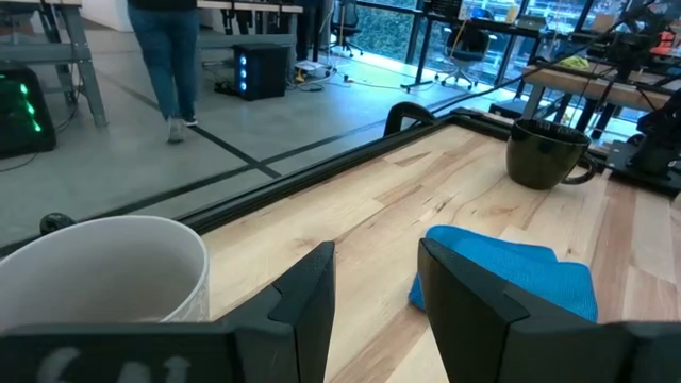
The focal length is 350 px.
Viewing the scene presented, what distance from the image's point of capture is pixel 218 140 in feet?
8.593

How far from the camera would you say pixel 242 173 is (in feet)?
7.342

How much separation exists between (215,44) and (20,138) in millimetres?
1766

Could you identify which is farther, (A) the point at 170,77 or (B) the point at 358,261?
(A) the point at 170,77

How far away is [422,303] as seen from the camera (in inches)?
11.94

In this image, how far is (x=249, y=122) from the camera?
3029mm

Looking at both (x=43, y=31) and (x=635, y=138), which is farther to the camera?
(x=43, y=31)

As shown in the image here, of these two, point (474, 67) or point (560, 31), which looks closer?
point (560, 31)

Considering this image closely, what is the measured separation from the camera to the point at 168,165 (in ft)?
7.266

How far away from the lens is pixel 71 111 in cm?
266.3

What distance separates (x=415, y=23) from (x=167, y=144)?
12.945 feet

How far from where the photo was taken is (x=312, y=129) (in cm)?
308.5

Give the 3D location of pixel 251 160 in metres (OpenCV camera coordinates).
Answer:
(-0.650, -0.245, 2.423)

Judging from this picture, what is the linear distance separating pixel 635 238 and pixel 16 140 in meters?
2.888

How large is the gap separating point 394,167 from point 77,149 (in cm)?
250.9

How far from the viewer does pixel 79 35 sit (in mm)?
2267

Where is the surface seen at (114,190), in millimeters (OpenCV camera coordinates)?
(-1275, -22, 1895)
